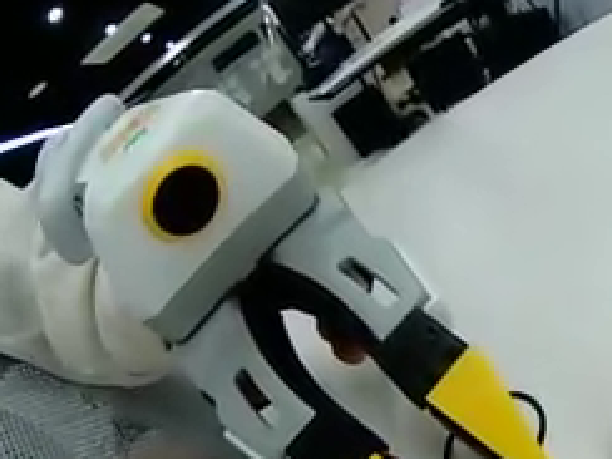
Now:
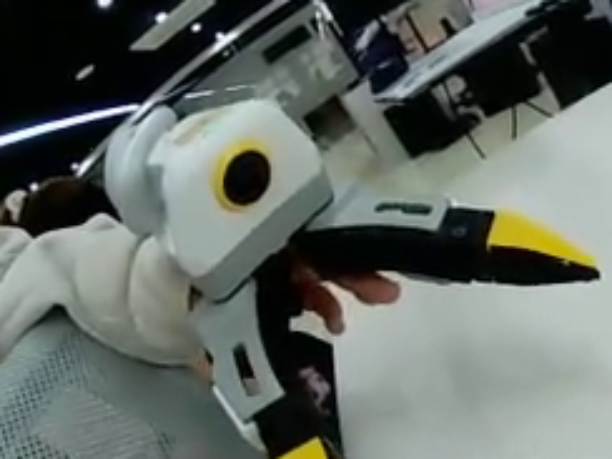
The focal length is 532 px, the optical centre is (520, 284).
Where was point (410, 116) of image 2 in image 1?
[356, 116]
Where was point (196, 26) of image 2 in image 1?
[147, 36]
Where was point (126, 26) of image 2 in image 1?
[77, 40]
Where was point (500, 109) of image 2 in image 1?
[449, 104]
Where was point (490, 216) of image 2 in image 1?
moved
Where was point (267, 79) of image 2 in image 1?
[217, 86]
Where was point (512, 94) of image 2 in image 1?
[463, 88]
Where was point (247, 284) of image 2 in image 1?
moved
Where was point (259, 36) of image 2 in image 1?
[208, 44]
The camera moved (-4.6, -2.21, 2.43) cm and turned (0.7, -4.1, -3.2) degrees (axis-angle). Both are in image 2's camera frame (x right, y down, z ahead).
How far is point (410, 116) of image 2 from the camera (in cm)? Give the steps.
Same point in image 1: (356, 116)
Lens distortion: too large to triangulate
Estimated depth: about 379.2 cm
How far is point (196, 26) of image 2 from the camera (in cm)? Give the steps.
Same point in image 1: (147, 36)
Lens distortion: too large to triangulate
Estimated depth: about 428.3 cm
